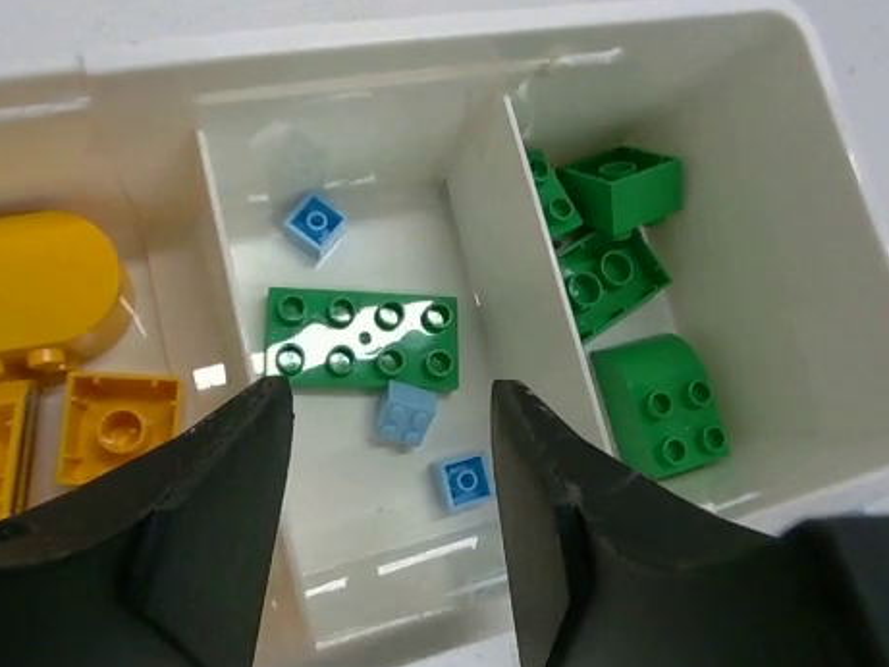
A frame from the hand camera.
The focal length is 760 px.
Operator: Which one is the better candidate to cover up the other by being placed over it, the blue brick at [407, 407] or the green brick at [330, 340]?
Robot: The green brick.
Operator: Which one could be packed into the other's tight-fitting case, the green brick at [330, 340] or the blue brick at [407, 407]?
Robot: The blue brick.
